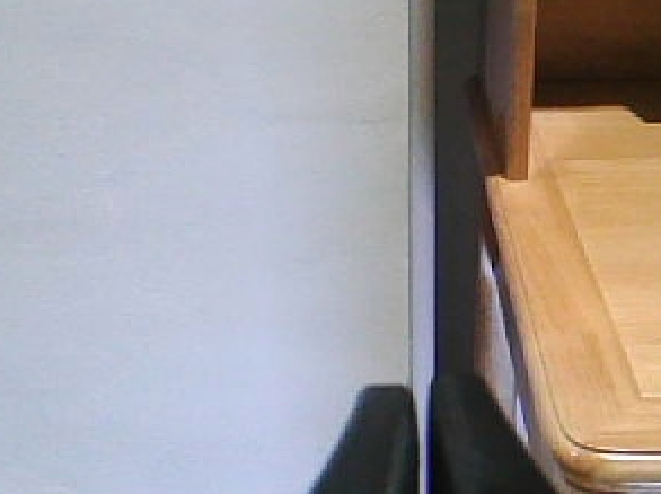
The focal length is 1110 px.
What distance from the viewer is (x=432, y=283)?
79.6 cm

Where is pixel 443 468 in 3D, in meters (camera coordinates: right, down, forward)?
(0.010, 0.019, 0.099)

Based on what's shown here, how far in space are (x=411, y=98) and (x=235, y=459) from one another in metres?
0.305

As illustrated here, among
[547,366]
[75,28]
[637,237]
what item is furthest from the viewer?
[75,28]

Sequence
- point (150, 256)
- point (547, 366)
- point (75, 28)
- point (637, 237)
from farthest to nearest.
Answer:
point (150, 256)
point (75, 28)
point (637, 237)
point (547, 366)

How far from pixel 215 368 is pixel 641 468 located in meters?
0.403

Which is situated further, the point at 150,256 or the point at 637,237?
the point at 150,256

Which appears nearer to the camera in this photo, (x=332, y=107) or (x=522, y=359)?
(x=522, y=359)

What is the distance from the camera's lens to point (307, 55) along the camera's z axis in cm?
69.9

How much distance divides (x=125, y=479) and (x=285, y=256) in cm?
21.9

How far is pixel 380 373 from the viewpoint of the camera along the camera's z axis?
2.628ft

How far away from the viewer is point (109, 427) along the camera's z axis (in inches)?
32.63

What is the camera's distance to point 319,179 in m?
0.737

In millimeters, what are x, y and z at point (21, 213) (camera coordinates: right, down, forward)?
(-203, -23, 760)

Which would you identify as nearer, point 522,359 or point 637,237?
point 522,359

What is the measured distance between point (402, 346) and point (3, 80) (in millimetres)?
319

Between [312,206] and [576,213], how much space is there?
6.93 inches

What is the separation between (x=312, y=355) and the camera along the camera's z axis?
797 millimetres

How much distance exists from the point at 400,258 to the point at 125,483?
27.2 cm

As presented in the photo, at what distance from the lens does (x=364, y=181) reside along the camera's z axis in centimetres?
73.5

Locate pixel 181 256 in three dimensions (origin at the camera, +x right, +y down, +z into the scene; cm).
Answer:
(-10.0, 0.6, 76.7)

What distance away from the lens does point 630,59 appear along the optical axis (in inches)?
35.51

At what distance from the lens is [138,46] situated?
27.72 inches
